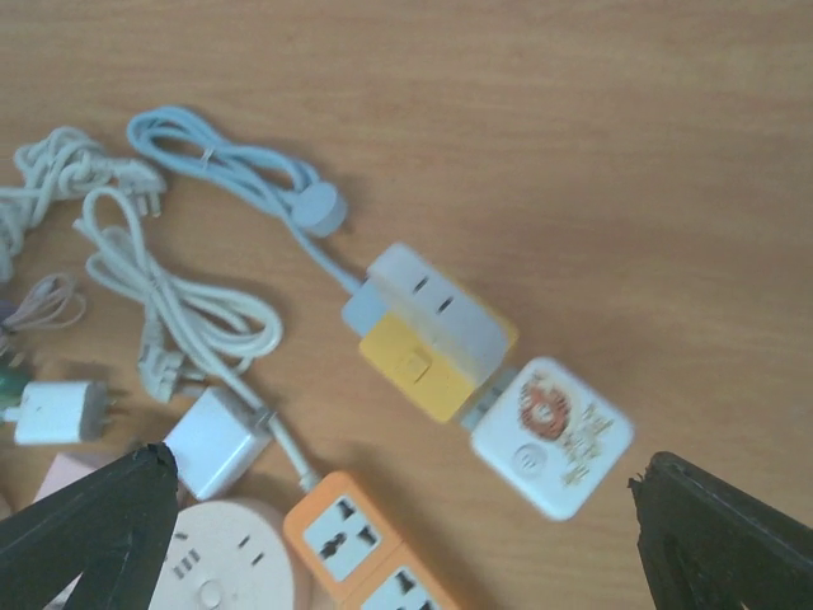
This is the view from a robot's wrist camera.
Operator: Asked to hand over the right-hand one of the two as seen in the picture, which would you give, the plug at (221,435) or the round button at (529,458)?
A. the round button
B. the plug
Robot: A. the round button
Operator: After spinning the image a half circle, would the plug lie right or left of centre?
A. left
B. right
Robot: B. right
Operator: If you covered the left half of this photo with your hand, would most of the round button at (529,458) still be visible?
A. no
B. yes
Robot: B. yes
